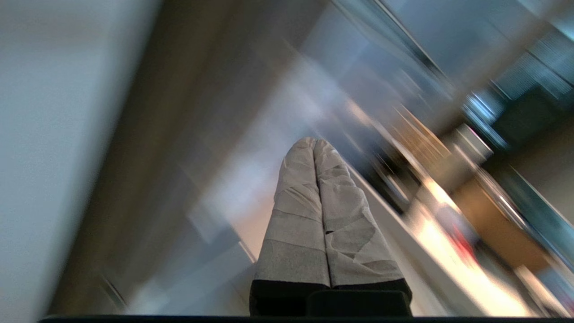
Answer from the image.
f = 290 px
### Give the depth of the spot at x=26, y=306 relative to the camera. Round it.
About 33 cm

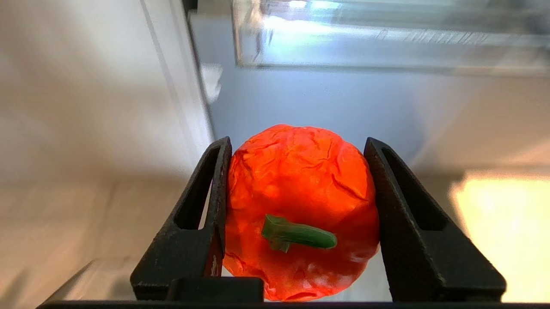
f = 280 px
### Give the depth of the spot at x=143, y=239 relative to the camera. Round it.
About 105 cm

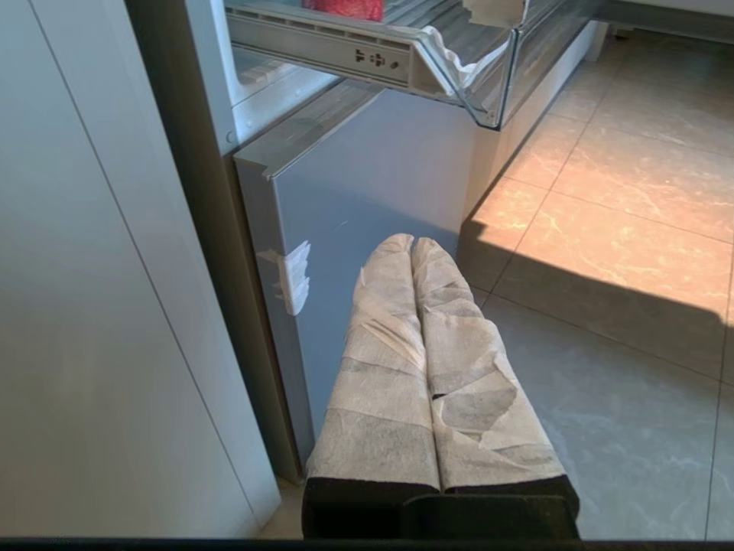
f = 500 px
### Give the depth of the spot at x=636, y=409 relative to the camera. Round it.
About 120 cm

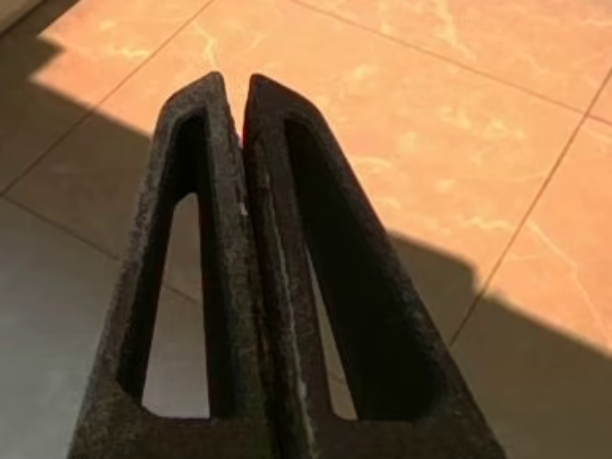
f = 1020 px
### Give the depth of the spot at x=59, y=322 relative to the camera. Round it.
About 126 cm

